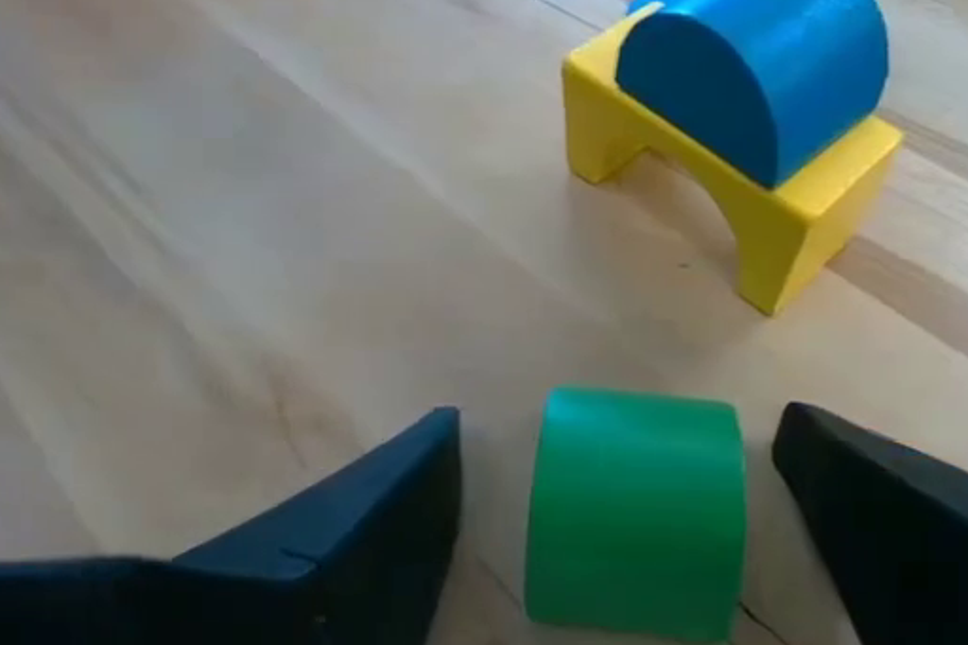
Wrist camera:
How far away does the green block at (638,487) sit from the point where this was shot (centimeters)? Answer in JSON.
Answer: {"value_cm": 7.9}
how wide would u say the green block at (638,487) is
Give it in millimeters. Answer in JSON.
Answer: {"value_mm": 27}
